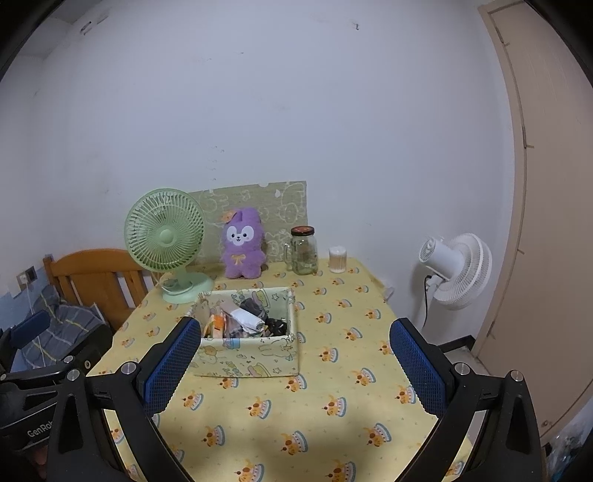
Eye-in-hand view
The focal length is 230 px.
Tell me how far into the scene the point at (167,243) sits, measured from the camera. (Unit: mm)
~487 millimeters

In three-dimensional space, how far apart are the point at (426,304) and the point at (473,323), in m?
~0.712 meters

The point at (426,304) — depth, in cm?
~74.0 centimeters

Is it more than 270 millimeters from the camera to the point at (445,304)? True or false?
true

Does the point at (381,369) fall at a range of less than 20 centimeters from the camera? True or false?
false

